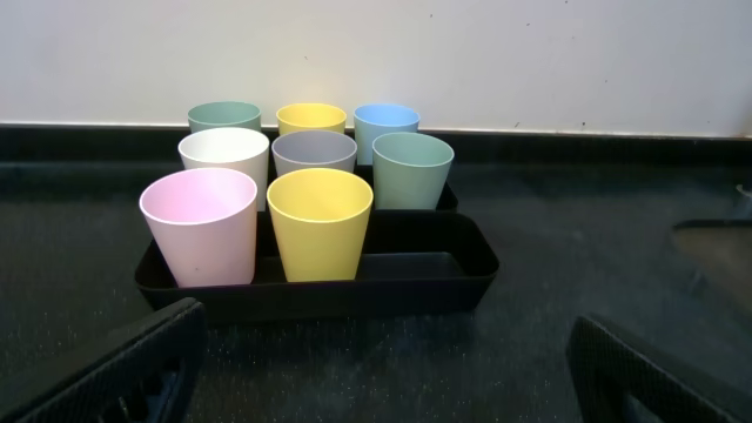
with the tray near column 429, row 263 as reference, is the yellow cup near column 320, row 199 up or down in the image Answer: up
To get the pink cup near column 196, row 203 over to the yellow cup near column 320, row 199, would it have to go right or left in the image? Answer: right
Is the yellow cup near column 320, row 199 too broad to fit between fingers with a 100 mm opening? Answer: nope
To get to the pink cup near column 196, row 203, must the tray near column 429, row 263 move right or left in the picture? Answer: left
